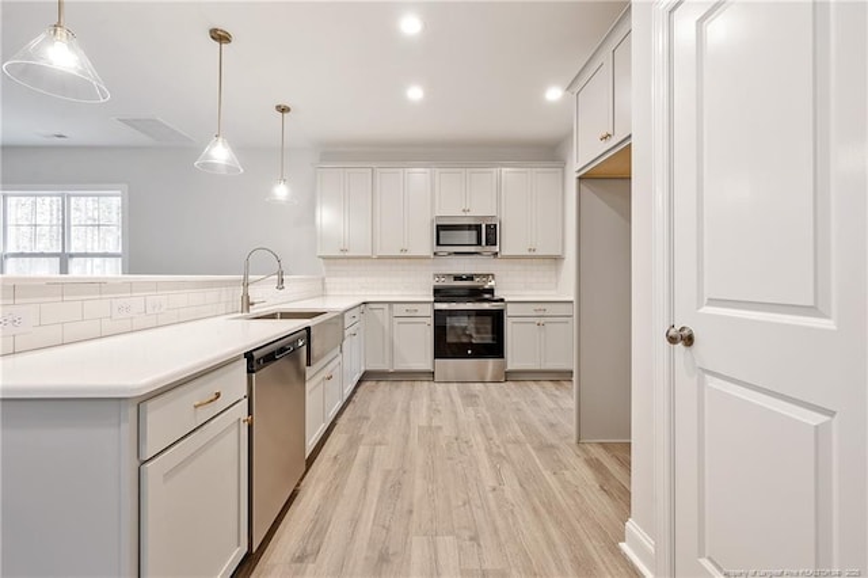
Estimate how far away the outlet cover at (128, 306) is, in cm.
179.1
